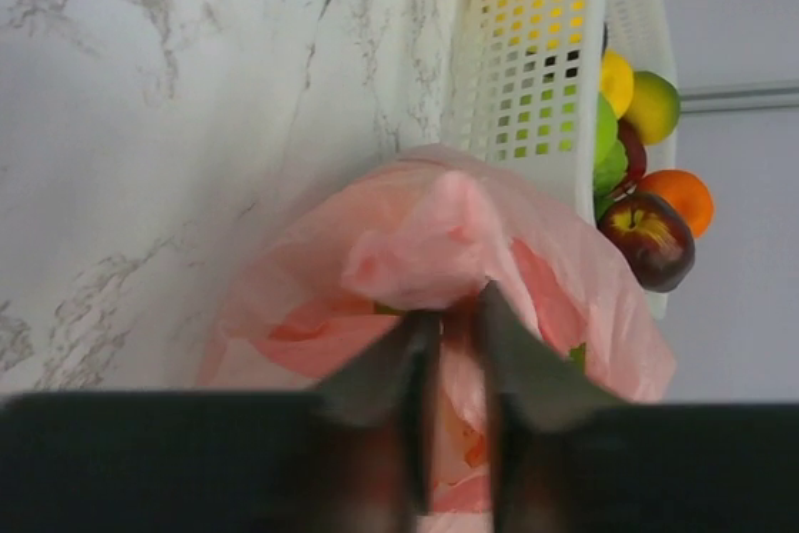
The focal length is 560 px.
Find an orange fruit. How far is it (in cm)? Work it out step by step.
Pixel: (686, 193)
Edge pixels: (653, 171), (711, 220)
Span in the image = √((711 − 653)² + (220 − 171)²) = 76 px
Real span ≈ 7.0 cm
Depth = focal length × real span ÷ span in the image = 560 × 7.0 ÷ 76 = 51.6 cm
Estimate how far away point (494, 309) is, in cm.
12.6
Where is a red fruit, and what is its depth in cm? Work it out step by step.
Pixel: (654, 240)
Edge pixels: (622, 199), (682, 279)
Span in the image = √((682 − 622)² + (279 − 199)²) = 100 px
Real span ≈ 8.0 cm
Depth = focal length × real span ÷ span in the image = 560 × 8.0 ÷ 100 = 44.8 cm
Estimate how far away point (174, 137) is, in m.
0.189
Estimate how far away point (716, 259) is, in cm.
69.6
